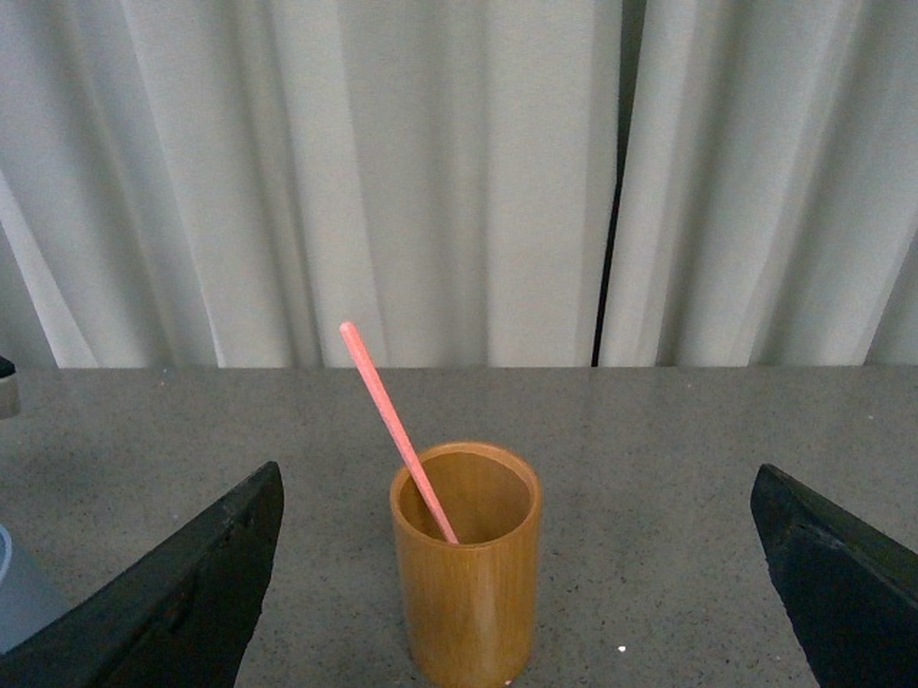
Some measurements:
Operator: For the cup at (466, 591), what's the left/right correction for the gripper (mm)?
Robot: 5 mm left.
Operator: The cup at (466, 591): how far in front of the fingers, along the direction the hand points (mm)?
Robot: 114 mm.
